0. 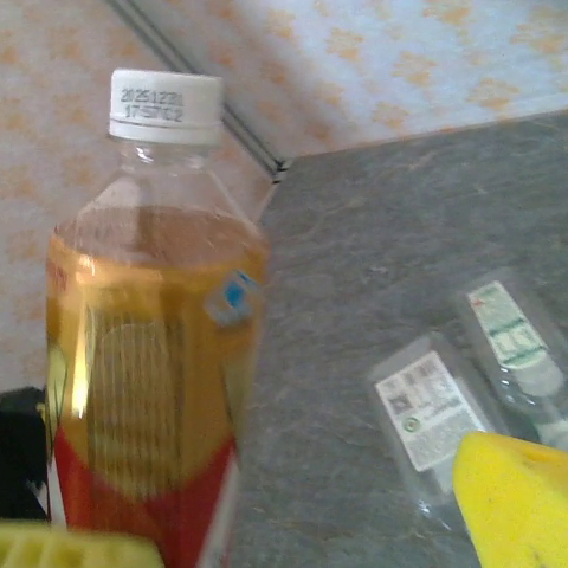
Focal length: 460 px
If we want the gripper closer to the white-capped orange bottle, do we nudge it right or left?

Left

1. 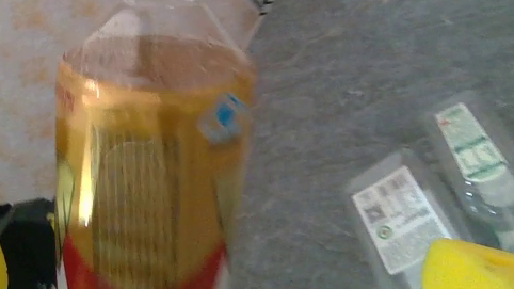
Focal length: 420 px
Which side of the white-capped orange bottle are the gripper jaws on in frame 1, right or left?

Right

